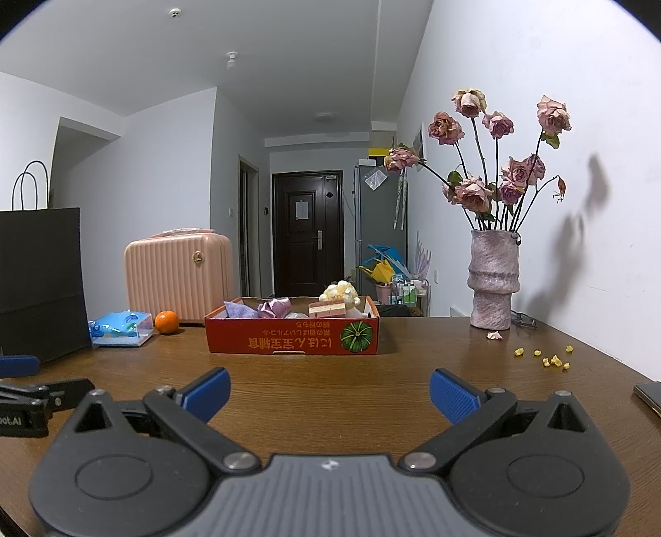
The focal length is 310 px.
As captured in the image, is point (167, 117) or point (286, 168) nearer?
point (167, 117)

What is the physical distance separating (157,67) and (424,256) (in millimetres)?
3021

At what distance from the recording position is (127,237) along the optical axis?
2.892 m

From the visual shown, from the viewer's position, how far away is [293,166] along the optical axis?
15.688 ft

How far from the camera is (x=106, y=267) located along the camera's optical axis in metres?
2.974

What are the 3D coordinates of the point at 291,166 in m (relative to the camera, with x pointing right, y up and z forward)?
(-0.668, 2.199, 4.788)

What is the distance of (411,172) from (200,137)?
217.7 centimetres

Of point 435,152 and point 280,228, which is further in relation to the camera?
point 280,228

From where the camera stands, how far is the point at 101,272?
2993 mm

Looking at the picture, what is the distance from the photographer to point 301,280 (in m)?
5.181

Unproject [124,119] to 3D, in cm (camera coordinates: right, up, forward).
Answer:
(-253.9, 218.9, 265.4)

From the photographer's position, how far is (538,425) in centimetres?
6.2

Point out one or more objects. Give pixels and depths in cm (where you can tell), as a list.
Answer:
- pink sponge-like block (326,309): 58.2 cm
- shallow red cardboard box (291,337): 54.8 cm
- yellow-and-white plush (339,291): 62.7 cm
- phone (649,394)

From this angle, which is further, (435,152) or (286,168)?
(286,168)

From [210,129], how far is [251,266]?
2033mm

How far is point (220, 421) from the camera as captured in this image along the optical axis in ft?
1.084

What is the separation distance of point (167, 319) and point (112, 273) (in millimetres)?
3226

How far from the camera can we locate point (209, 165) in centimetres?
271.1
